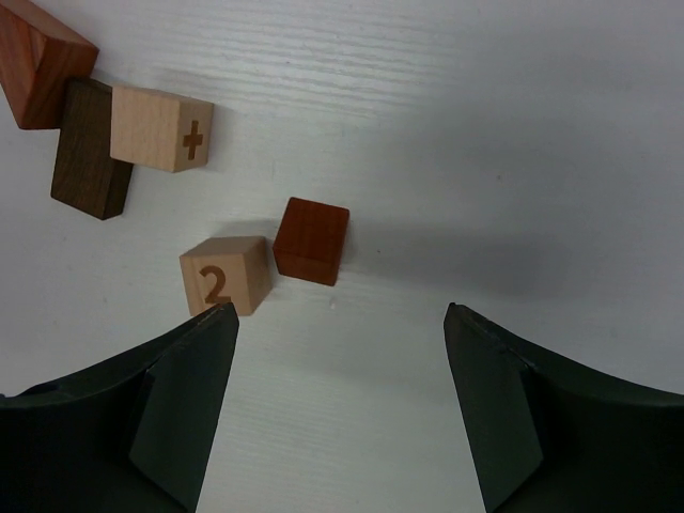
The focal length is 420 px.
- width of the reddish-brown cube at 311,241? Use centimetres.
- 3.1 cm
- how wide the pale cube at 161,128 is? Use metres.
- 0.040 m
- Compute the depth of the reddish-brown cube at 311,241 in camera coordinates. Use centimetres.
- 19.0 cm
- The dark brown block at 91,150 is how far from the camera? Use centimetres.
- 19.0 cm
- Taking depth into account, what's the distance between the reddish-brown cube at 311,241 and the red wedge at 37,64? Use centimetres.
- 13.2 cm
